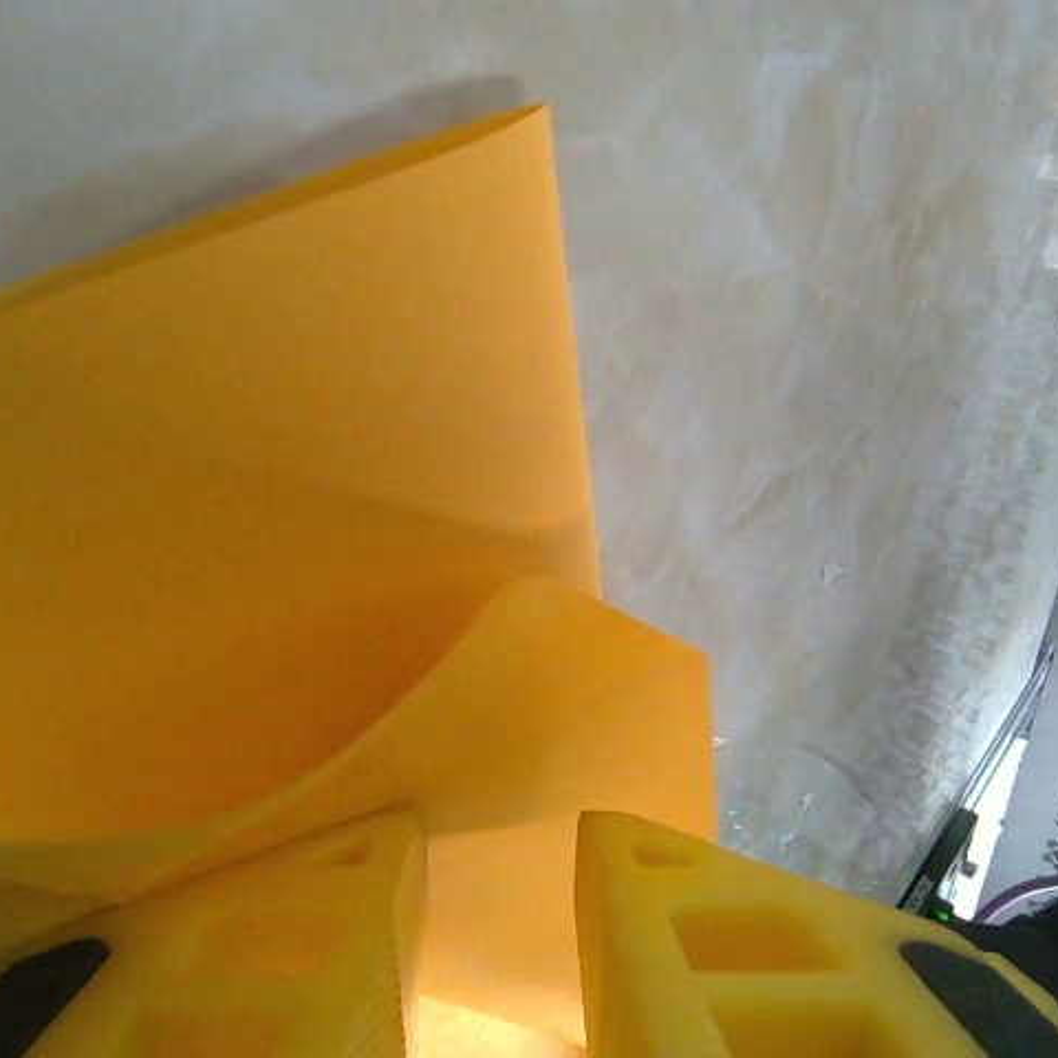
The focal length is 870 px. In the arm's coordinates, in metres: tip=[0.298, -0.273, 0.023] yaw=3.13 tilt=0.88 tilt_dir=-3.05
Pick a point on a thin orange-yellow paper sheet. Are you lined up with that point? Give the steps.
Thin orange-yellow paper sheet: at (201, 530)
Where the gripper would land, going straight down: (464, 831)
Offset right in the image: about -0.025 m
Offset up in the image: about 0.043 m
Image right, in the arm's axes = (cos(yaw), sin(yaw)) = (cos(3.13), sin(3.13)) = (-1.000, 0.012)
Image up, in the arm's axes = (-sin(yaw), cos(yaw)) = (-0.012, -1.000)
Move = offset right * image right + offset up * image up = -0.025 * (-1.000, 0.012) + 0.043 * (-0.012, -1.000) = (0.024, -0.043) m
New position = tip + move = (0.298, -0.273) + (0.024, -0.043) = (0.322, -0.316) m
Distance to move = sqrt(0.024^2 + (-0.043)^2) = 0.049 m
Lined up (within 0.02 m)? 0.049 >= 0.02, so no
